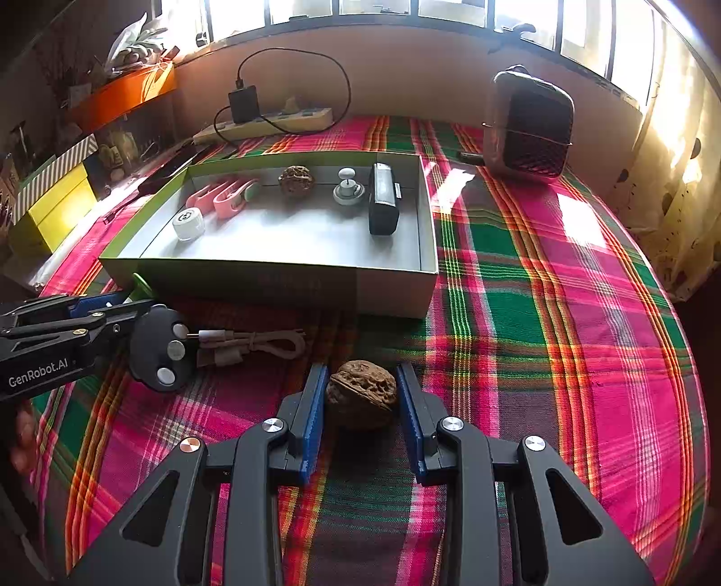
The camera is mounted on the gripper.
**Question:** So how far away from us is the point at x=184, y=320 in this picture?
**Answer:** 0.131 metres.

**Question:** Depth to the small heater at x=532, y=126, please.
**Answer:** 0.209 metres.

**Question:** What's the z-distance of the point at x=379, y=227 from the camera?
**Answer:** 0.185 metres.

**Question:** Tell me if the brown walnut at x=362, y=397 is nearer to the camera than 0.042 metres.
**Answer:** No.

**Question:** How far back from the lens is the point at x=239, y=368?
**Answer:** 0.131 metres.

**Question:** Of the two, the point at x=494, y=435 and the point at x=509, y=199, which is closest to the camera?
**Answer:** The point at x=494, y=435.

